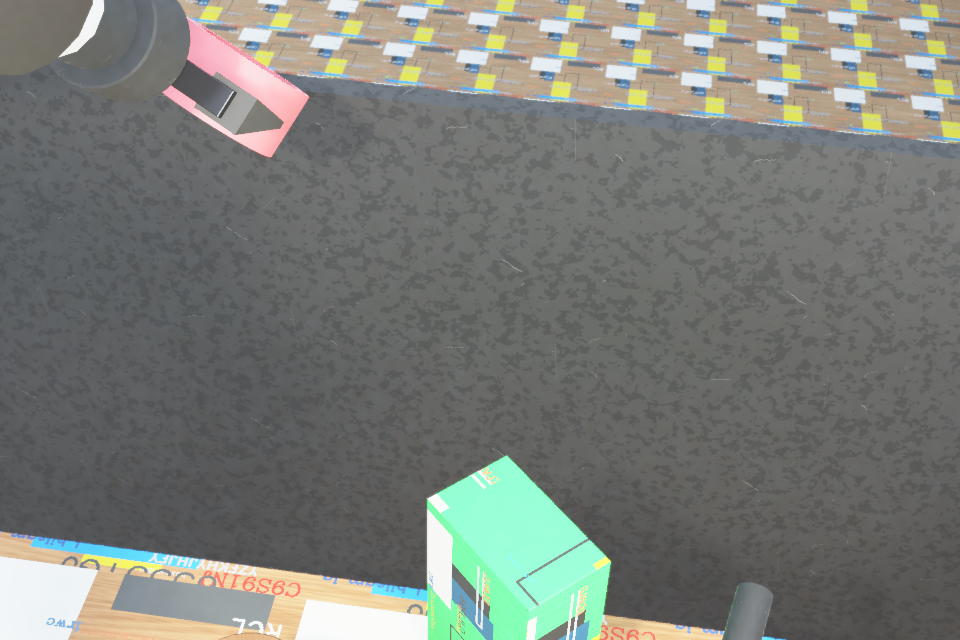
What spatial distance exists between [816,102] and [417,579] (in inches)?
62.53

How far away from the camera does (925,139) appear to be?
258.1 cm

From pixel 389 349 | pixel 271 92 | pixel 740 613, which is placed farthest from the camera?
pixel 389 349

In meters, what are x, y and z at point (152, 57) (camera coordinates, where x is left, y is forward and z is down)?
(0.174, 0.724, -0.139)

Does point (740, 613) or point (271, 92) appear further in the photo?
point (271, 92)

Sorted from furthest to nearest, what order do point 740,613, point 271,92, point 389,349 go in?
point 389,349 > point 271,92 > point 740,613

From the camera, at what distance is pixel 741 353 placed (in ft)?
3.779

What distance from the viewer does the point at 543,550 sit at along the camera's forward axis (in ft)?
2.626

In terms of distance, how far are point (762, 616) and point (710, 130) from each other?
37.9 cm

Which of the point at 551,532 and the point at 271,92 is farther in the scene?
the point at 271,92

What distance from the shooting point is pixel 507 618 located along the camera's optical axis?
0.799 meters

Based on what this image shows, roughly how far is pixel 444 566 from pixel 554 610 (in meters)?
0.090

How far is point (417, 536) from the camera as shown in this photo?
1385mm

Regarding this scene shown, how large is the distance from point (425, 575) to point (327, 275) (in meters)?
0.411

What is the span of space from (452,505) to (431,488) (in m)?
0.511

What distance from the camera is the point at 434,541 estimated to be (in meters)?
0.846

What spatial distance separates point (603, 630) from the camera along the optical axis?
0.956 metres

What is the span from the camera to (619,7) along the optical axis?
2.912 metres

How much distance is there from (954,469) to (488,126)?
0.528 meters

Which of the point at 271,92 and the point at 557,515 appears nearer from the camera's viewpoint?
the point at 557,515

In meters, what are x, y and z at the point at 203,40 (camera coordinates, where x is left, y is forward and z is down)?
(0.176, 0.867, -0.178)

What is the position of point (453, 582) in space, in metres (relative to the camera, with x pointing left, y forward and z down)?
(0.016, 0.847, 0.163)

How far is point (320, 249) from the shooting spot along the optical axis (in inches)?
44.99
